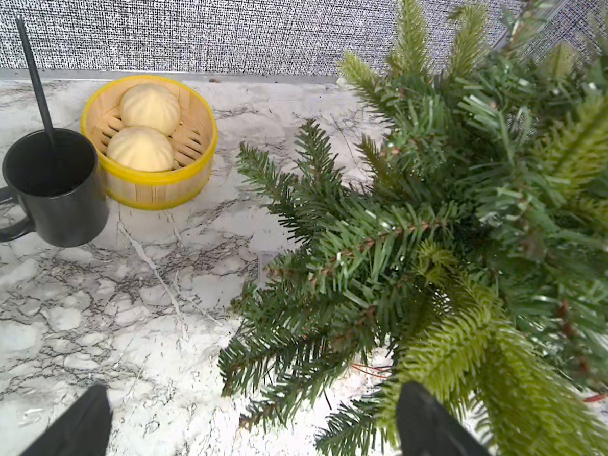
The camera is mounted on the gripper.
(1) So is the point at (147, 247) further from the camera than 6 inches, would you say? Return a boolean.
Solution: True
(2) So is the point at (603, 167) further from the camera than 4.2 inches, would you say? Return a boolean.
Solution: True
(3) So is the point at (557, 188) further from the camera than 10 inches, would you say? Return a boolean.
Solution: False
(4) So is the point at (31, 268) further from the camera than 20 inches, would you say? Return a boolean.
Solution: False
